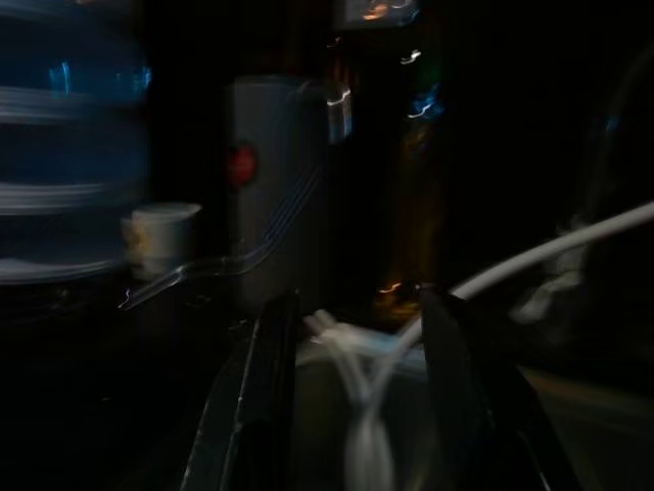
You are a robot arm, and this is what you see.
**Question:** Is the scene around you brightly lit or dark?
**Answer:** Very dark

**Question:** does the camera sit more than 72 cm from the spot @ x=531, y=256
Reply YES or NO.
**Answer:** NO

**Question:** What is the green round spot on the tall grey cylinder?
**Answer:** The round spot is red, not green

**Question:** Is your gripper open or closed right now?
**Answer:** Open

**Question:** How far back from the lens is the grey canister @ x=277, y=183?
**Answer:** The depth is 40.6 cm.

